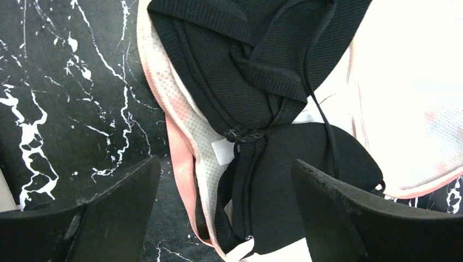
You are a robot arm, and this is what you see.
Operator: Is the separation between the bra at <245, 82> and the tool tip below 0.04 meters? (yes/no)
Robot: no
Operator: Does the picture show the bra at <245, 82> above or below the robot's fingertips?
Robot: above
